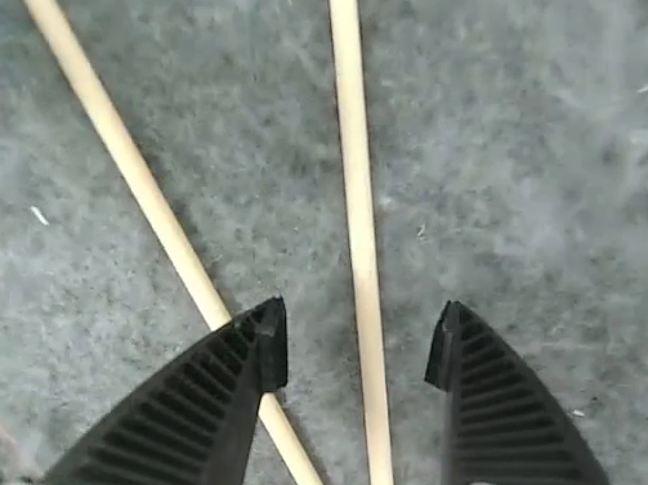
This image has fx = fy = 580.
The camera sees point (x=457, y=166) at a depth of 13.0cm.
The camera sees point (x=553, y=345) at a depth of 14.0cm.
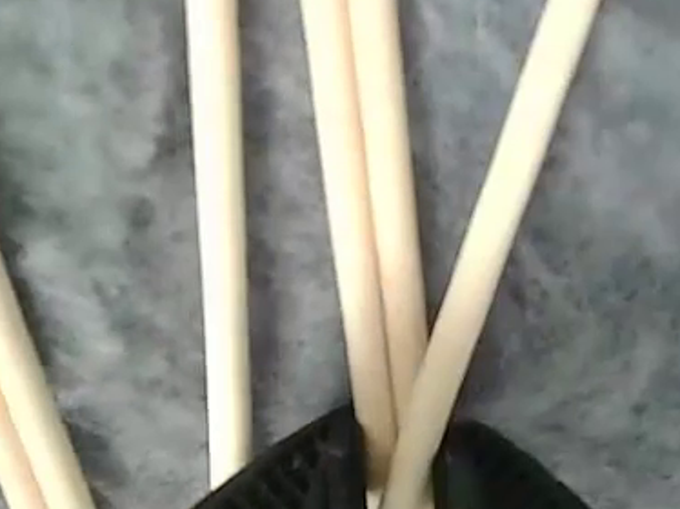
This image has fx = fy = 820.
The camera sees point (x=640, y=104) at a depth of 9.6cm.
The camera sees point (x=599, y=217) at a depth of 10.0cm.
